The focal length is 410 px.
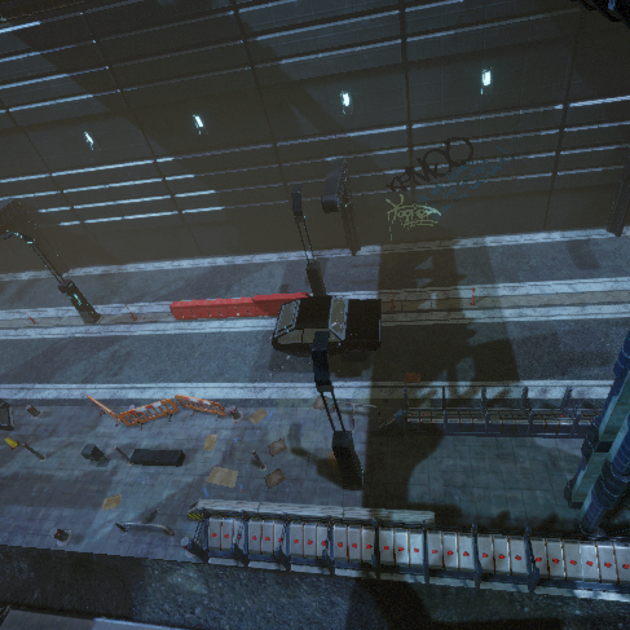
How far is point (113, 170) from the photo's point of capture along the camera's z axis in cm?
2049

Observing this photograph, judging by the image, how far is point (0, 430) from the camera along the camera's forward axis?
17.6 meters

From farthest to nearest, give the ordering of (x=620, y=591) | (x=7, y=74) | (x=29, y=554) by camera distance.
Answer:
(x=7, y=74), (x=29, y=554), (x=620, y=591)

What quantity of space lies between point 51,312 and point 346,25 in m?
20.3

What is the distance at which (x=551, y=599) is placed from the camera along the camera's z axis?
9.91 metres

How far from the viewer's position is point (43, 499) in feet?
48.6

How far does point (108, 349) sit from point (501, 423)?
16.9 meters

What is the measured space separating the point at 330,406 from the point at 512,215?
12508 mm

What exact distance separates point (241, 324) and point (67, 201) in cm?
1225

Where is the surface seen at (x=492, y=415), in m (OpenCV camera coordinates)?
(5.48, 3.06, 12.66)

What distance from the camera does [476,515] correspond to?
1136 centimetres

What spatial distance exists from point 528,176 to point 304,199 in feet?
33.3

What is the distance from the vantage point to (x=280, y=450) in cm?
1407

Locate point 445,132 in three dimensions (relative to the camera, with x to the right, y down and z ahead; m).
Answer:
(5.46, -7.61, 16.50)

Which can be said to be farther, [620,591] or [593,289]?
[593,289]

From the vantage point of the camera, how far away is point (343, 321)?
15.0m

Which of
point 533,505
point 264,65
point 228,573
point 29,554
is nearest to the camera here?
point 533,505

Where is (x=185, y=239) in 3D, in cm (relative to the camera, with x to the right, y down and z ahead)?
(-712, -424, 2319)

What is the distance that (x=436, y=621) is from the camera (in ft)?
34.9

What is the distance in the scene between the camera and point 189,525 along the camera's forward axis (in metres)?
13.0

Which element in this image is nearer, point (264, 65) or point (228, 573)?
point (228, 573)

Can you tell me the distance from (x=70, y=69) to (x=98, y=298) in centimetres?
1106

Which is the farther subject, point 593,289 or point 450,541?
point 593,289
